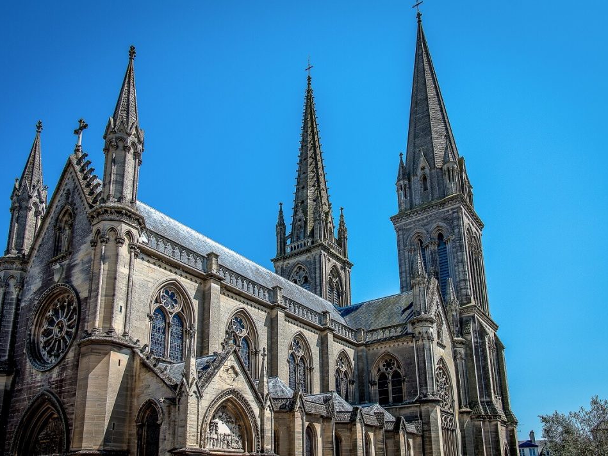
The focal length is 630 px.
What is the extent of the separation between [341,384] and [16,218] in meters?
21.6

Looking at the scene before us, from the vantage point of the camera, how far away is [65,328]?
2513cm

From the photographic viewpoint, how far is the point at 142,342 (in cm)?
2540

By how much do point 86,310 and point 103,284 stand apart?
4.48 feet

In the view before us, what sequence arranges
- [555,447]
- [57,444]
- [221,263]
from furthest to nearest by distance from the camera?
[555,447] > [221,263] > [57,444]

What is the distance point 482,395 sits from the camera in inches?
1850

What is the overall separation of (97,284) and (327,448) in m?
12.9

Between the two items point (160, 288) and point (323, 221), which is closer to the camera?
point (160, 288)

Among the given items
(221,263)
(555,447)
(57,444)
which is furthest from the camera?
(555,447)

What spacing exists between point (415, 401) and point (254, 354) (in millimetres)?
11867

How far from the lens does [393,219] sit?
58.3 m

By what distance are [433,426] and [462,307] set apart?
15.0 m

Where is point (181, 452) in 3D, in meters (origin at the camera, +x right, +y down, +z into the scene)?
(-3.96, 7.27, 20.29)

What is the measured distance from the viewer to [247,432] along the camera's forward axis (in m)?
23.1

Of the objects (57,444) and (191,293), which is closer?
(57,444)

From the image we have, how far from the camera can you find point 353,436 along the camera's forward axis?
3025 cm

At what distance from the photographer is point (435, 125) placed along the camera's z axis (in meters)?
60.9

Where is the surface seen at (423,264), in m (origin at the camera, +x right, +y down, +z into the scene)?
(10.63, 3.27, 55.89)

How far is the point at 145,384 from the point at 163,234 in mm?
9207

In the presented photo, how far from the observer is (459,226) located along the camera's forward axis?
53.8 meters

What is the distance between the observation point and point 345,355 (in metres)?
40.9

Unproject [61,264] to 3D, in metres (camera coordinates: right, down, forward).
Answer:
(-10.32, 1.57, 26.64)

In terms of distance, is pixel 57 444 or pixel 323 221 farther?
pixel 323 221
